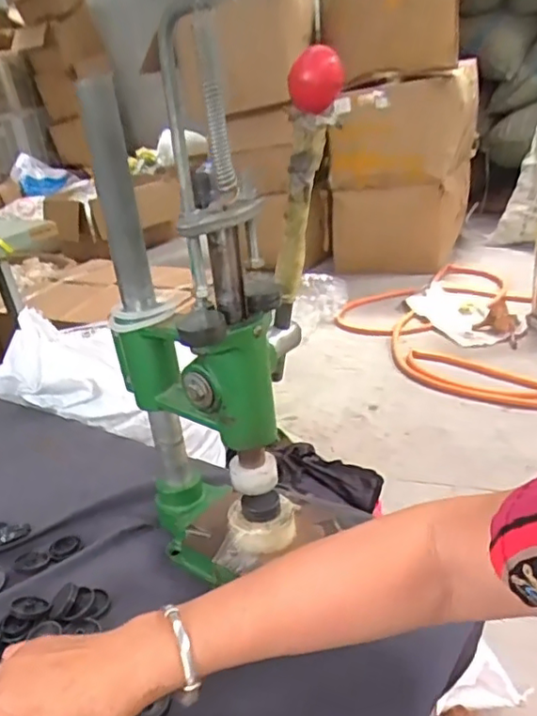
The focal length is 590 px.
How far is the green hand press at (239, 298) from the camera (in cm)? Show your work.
Opposite edges: (165, 12), (303, 546)
Physical size ≈ 44.2 cm
Size in pixels = sqrt((303 - 165)^2 + (546 - 12)^2) = 552 px
Depth = focal length * physical size / size in pixels = 590 * 44.2 / 552 = 47.2 cm
